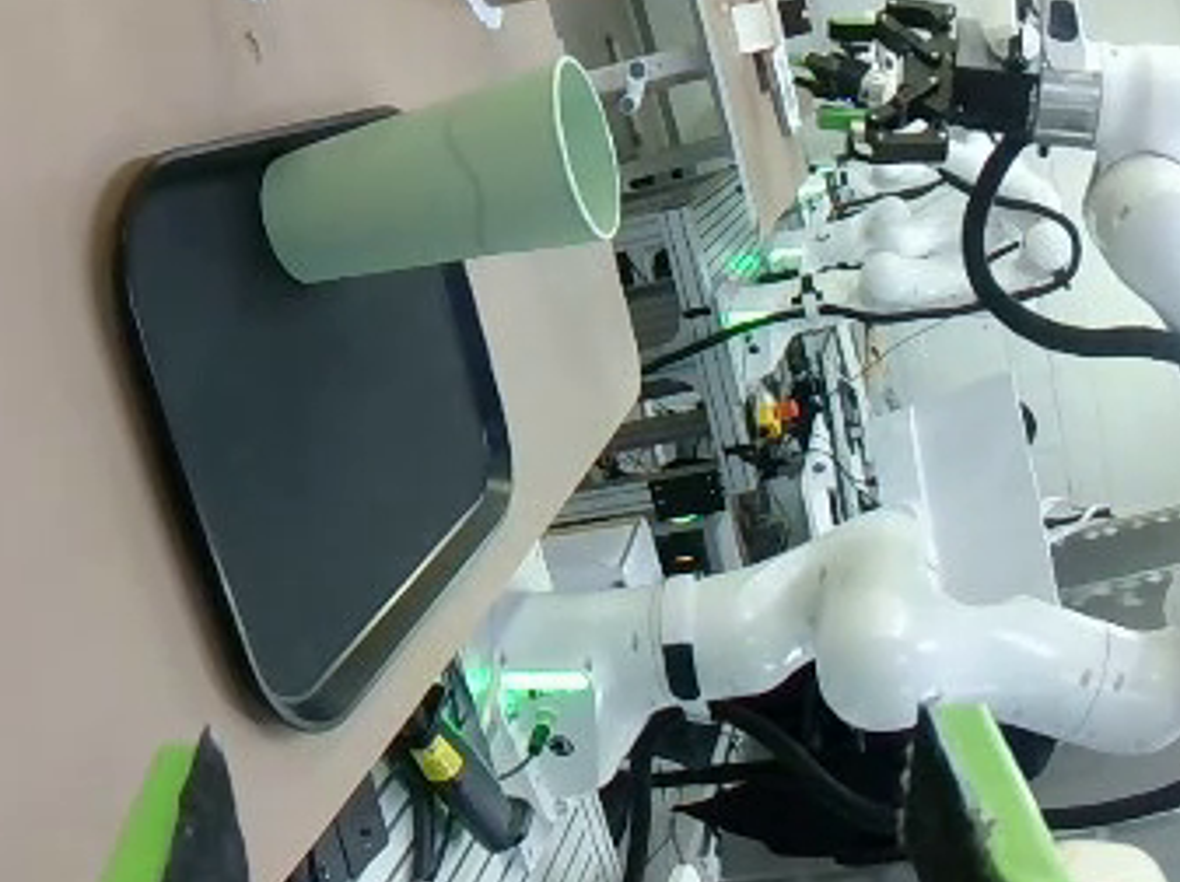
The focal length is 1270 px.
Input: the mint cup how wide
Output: 2.7 inches
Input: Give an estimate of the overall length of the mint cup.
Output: 6.8 inches
